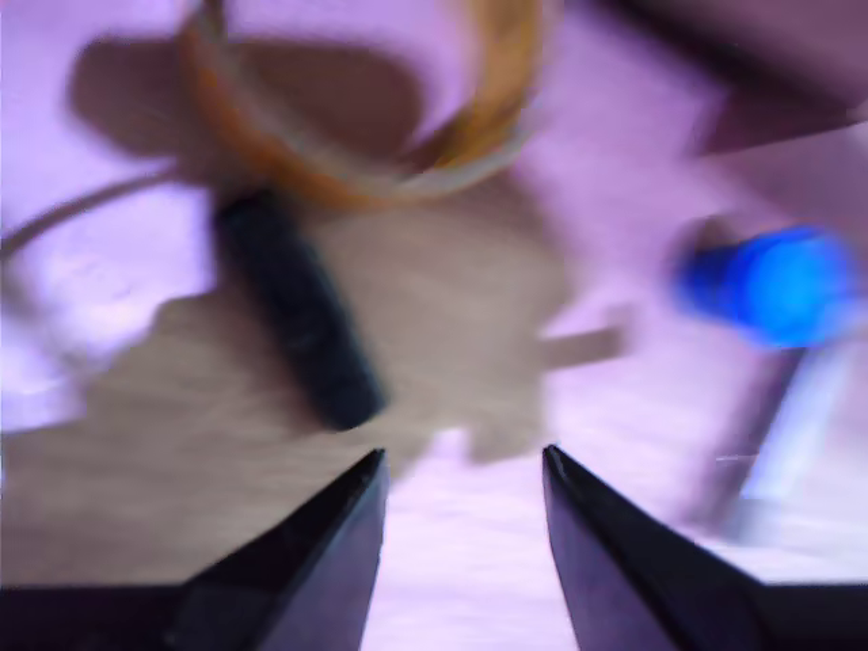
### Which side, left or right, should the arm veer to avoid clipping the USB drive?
right

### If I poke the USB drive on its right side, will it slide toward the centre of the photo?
no

